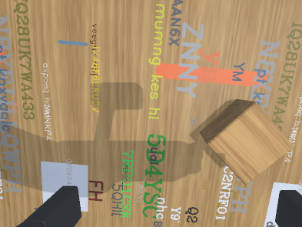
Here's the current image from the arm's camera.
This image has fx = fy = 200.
Question: The surface at (295, 36) or the block near (245, 139), farther from camera?
Answer: The surface at (295, 36).

Question: Find the distance between the surface at (0, 2) and the camera.
Answer: 0.230m.

Question: Give me the depth of the surface at (171, 146).
Answer: 0.226m.

Question: From the camera's point of view, which is nearer: the surface at (280, 32) or the surface at (83, 177)?
Answer: The surface at (280, 32).

